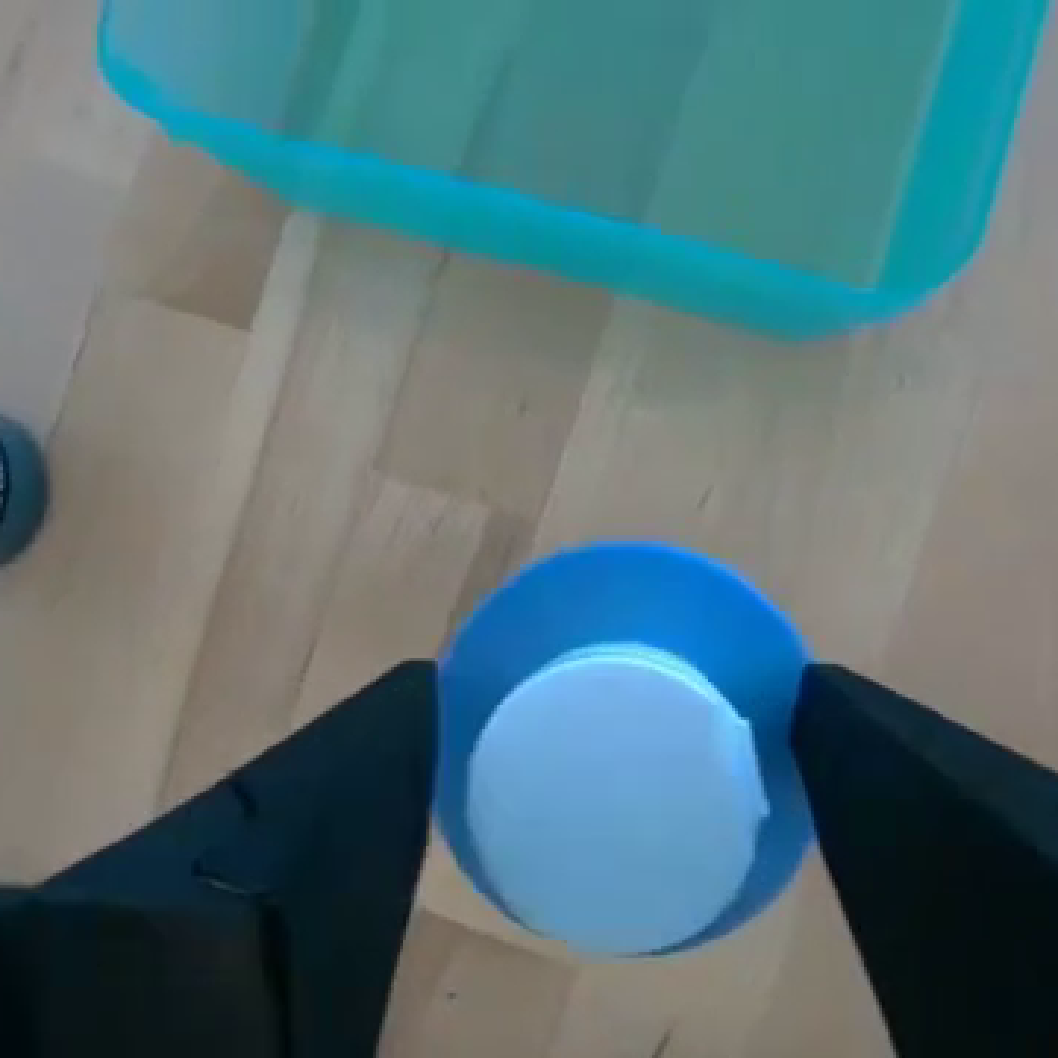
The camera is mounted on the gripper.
**Question:** From where this photo was taken, how far away is the white cap?
**Answer:** Approximately 9.1 centimetres

**Question:** Ignore everything else; how wide is the white cap?
**Answer:** Approximately 2.9 centimetres

